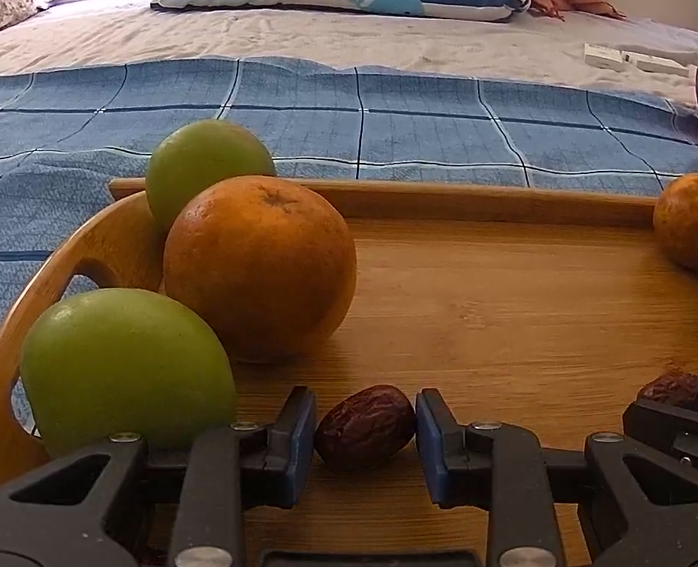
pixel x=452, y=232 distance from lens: 269 millimeters
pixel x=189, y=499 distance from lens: 77 millimeters
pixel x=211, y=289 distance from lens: 160 millimeters
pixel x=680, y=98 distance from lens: 589 millimeters
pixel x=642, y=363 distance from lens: 199 millimeters
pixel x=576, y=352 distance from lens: 203 millimeters
